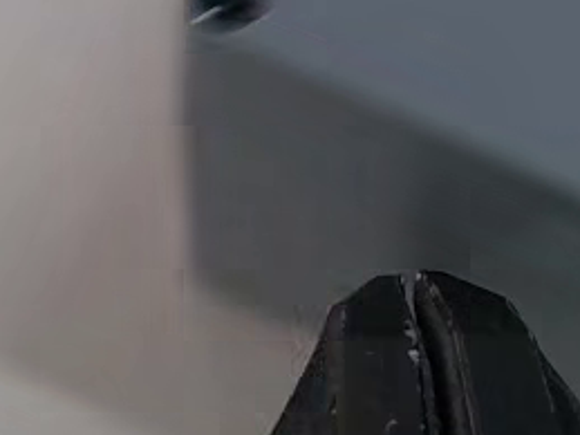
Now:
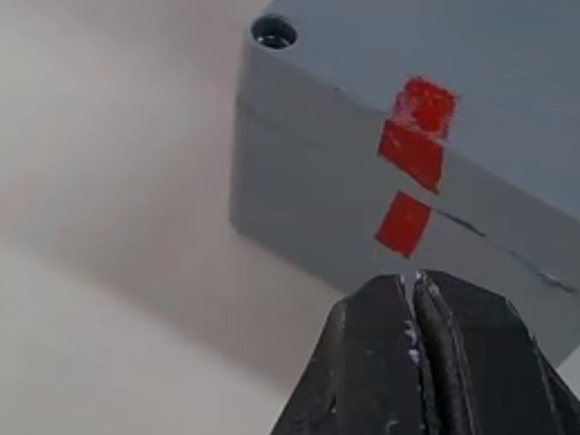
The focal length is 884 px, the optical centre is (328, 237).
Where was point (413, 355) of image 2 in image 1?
on the gripper
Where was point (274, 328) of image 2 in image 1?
[245, 399]
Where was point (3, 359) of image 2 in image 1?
out of view
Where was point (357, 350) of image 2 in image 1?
on the gripper
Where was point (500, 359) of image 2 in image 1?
on the gripper
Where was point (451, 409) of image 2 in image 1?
on the gripper
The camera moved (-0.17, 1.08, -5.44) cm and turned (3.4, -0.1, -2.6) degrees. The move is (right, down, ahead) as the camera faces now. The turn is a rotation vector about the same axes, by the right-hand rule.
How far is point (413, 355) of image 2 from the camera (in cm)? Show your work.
In image 1: it moves with the camera, so can't triangulate
Estimated depth: about 7.5 cm
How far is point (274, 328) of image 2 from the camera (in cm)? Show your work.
In image 1: (245, 399)
Lens distortion: small
With the camera's turn undone = (245, 399) rotated by (-3.4, 0.1, 2.6) degrees = (237, 450)
Parallax in y = 450 - 328 = 122 px
Pixels from centre = 450 - 237 = 213 px
Depth = (focal length * move down - pixels from centre * move ahead) / parallax = (884 * 1.08 - 213 * (-5.44)) / 122 = (954.72 - (-1158.72)) / 122 = 2113.44 / 122 = 17.3 cm
